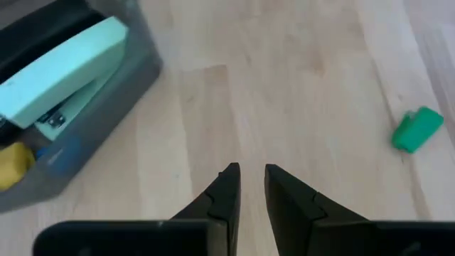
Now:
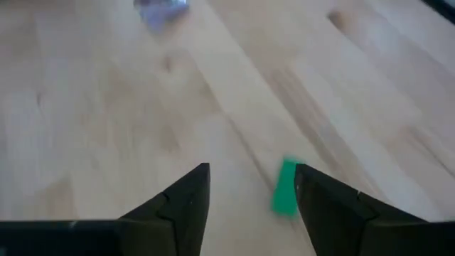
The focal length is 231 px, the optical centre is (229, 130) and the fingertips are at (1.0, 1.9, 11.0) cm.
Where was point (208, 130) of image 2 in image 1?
[352, 64]
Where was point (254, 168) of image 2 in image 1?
[384, 108]
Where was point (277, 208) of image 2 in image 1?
[394, 146]
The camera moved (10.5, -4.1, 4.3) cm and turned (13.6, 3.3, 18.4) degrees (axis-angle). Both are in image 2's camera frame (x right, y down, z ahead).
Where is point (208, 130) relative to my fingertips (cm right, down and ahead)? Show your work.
Same point in image 1: (352, 64)
Lens distortion: small
Corrected for the turn = (352, 64) rotated by (-13.6, -3.3, -18.4) degrees = (313, 90)
Disparity in x = 313 − 208 = 105 px
Pixels from centre = 313 − 229 = 84 px
Depth = (focal length × move right − pixels from centre × move ahead) / disparity = (231 × 10.5 − 84 × 4.3) / 105 = (2425.5 − 361.2) / 105 = 2064.3 / 105 = 19.7 cm
Right of the camera = (x − centre x) × depth / focal length = (208 − 229) × 19.7 / 231 = -1.8 cm
Down from the camera = (y − centre y) × depth / focal length = (130 − 130) × 19.7 / 231 = 0.0 cm
Offset = (right, down, depth) − fingertips = (-1.8, 0.0, 19.7) − (1.0, 1.9, 11.0) = (-2.8, -1.9, 8.7) cm
Between the fingers? no
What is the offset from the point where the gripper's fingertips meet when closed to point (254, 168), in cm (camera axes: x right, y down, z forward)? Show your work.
Same point in image 1: (384, 108)
Lens distortion: small
Corrected for the turn = (384, 108) rotated by (-13.6, -3.3, -18.4) degrees = (358, 118)
Disparity in x = 358 − 254 = 104 px
Pixels from centre = 358 − 229 = 129 px
Depth = (focal length × move right − pixels from centre × move ahead) / disparity = (231 × 10.5 − 129 × 4.3) / 104 = (2425.5 − 554.7) / 104 = 1870.8 / 104 = 18.0 cm
Right of the camera = (x − centre x) × depth / focal length = (254 − 229) × 18.0 / 231 = 1.9 cm
Down from the camera = (y − centre y) × depth / focal length = (168 − 130) × 18.0 / 231 = 3.0 cm
Offset = (right, down, depth) − fingertips = (1.9, 3.0, 18.0) − (1.0, 1.9, 11.0) = (0.9, 1.1, 7.0) cm
Between the fingers? no
